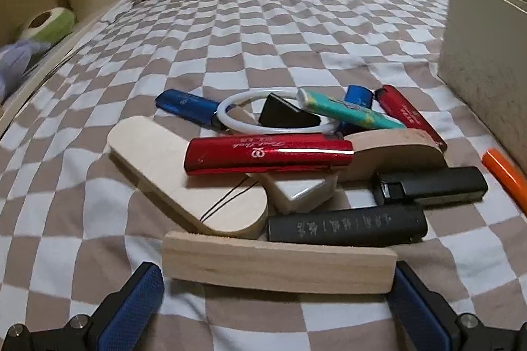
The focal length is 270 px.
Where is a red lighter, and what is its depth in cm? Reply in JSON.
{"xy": [270, 152], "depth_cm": 12.2}
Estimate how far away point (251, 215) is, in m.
0.12
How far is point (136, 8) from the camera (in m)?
0.50
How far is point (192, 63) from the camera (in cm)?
25.4
